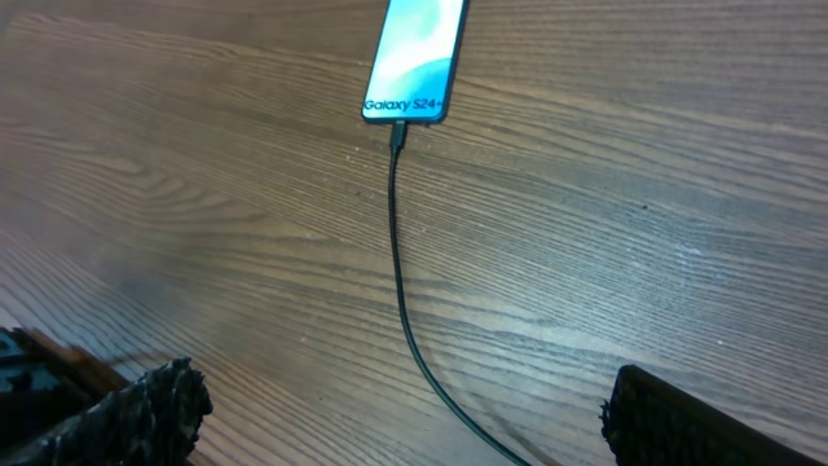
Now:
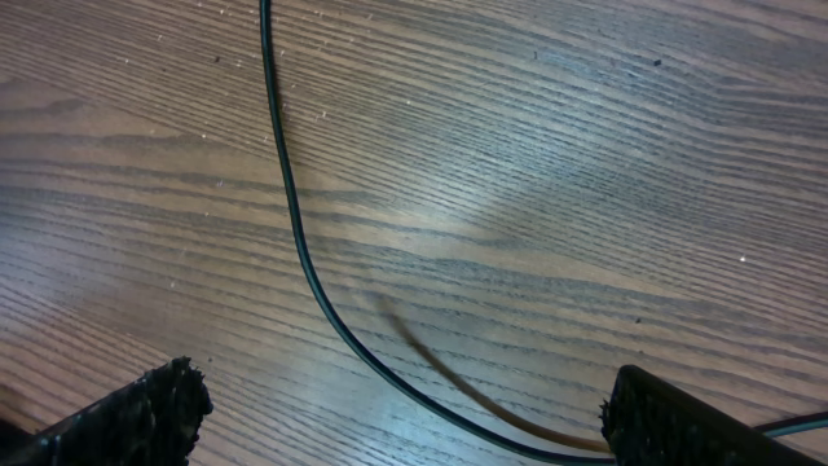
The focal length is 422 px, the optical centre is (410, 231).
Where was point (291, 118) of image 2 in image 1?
[402, 231]
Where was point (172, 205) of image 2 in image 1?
[313, 283]
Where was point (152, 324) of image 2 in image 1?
[282, 367]
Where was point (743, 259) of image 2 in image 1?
[720, 342]
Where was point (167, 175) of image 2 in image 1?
[313, 263]
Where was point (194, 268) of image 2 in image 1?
[321, 328]
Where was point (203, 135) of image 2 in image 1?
[342, 239]
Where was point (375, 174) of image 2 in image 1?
[455, 270]
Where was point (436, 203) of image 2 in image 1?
[496, 292]
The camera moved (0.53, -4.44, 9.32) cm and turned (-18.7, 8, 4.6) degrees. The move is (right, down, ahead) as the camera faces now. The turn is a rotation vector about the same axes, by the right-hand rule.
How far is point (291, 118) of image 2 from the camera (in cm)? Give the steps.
Match in image 1: (402, 231)
Lens distortion: small
With the camera's turn undone = (402, 231) rotated by (18.7, -8, -4.6) degrees = (334, 90)
Shift in x = 334 - 291 = 43 px
Pixels from centre = 334 - 410 = -76 px
Depth = (focal length * move right - pixels from centre * move ahead) / shift = (422 * 0.53 - (-76) * 9.32) / 43 = (223.66 - (-708.32)) / 43 = 931.98 / 43 = 21.7 cm
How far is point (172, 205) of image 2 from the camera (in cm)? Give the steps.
Match in image 1: (313, 283)
Lens distortion: small
With the camera's turn undone = (313, 283) rotated by (18.7, -8, -4.6) degrees = (246, 154)
Shift in x = 246 - 172 = 74 px
Pixels from centre = 246 - 410 = -164 px
Depth = (focal length * move right - pixels from centre * move ahead) / shift = (422 * 0.53 - (-164) * 9.32) / 74 = (223.66 - (-1528.48)) / 74 = 1752.14 / 74 = 23.7 cm
